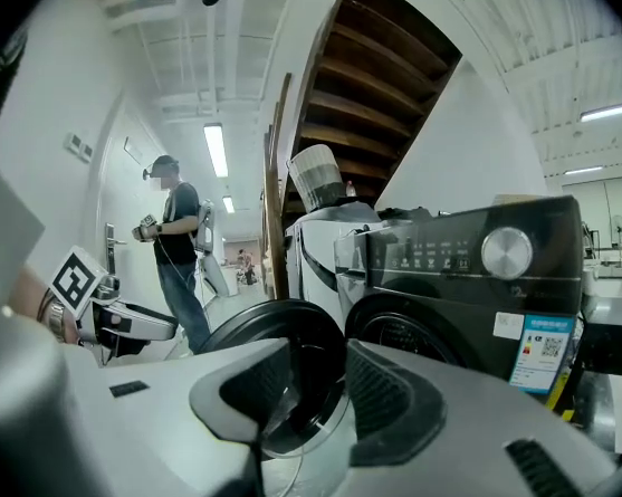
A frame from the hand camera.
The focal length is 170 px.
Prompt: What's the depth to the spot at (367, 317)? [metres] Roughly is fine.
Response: 0.42 m

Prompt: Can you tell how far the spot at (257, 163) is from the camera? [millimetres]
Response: 2828 mm

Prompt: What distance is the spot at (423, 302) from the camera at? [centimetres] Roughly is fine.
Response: 26 cm

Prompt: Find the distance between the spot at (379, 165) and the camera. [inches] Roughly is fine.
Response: 72 in

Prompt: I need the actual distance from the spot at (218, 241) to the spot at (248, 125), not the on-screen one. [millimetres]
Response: 3072 mm

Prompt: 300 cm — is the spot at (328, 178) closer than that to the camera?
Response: Yes

